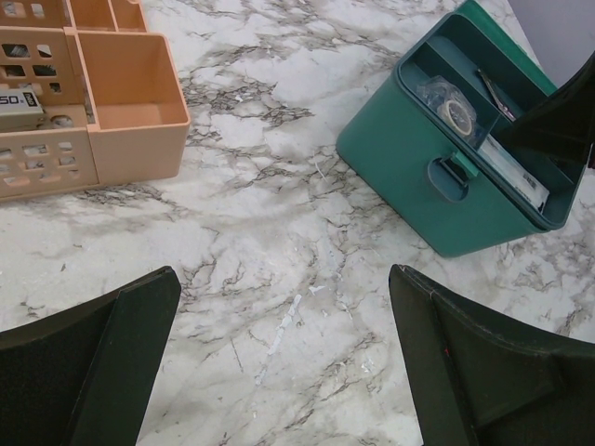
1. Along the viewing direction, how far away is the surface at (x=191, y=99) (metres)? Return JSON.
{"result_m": 0.379}
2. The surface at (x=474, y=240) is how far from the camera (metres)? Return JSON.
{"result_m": 0.389}
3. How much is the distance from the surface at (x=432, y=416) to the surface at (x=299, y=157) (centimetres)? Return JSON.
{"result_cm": 33.5}
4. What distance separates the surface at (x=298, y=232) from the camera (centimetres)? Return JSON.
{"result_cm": 37.9}
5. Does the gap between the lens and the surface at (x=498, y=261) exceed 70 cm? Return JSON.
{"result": false}
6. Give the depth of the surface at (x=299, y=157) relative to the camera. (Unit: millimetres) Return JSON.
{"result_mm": 409}
